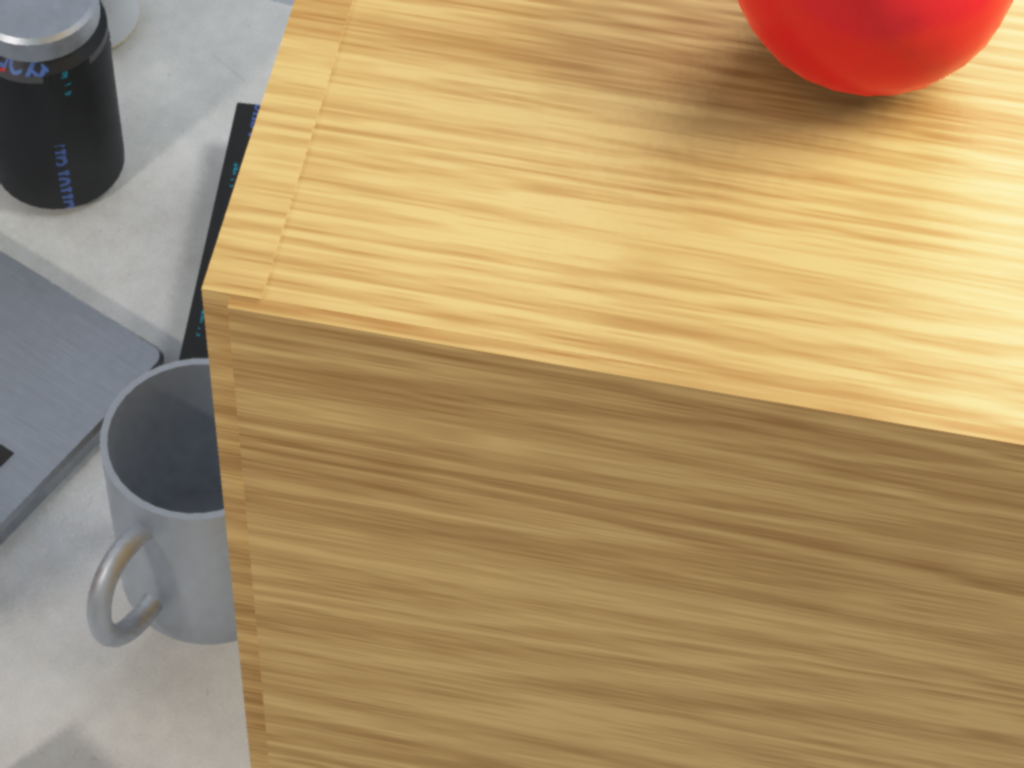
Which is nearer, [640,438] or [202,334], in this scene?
[640,438]

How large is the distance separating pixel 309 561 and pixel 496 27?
14.3 cm

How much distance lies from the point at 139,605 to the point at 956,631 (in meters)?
0.562

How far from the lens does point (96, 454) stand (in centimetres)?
124.5

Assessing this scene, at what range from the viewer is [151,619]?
46.03 inches

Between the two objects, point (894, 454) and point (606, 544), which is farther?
point (606, 544)

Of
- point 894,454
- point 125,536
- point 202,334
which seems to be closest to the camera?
point 894,454

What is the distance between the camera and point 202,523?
1112 mm

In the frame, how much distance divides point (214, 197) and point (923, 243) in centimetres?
73.5

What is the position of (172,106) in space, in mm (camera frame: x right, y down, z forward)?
(-166, -136, 1364)

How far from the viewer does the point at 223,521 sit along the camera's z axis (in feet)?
3.655

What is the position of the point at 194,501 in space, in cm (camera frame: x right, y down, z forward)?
(-14.0, 5.2, 122.8)

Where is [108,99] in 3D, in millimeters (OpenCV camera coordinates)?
(-186, -131, 1284)

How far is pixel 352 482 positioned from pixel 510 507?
0.127ft

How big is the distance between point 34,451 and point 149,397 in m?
0.097

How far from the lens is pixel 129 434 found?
1.164 metres

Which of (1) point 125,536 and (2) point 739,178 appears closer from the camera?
(2) point 739,178

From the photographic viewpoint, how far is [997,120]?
26.00 inches

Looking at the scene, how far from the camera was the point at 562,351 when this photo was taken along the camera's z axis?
61.8 centimetres

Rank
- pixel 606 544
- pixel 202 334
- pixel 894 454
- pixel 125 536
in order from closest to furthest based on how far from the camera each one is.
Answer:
pixel 894 454, pixel 606 544, pixel 125 536, pixel 202 334

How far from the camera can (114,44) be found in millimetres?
1378

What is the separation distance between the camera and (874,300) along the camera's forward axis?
62.8cm

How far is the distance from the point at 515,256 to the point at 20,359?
0.665 m
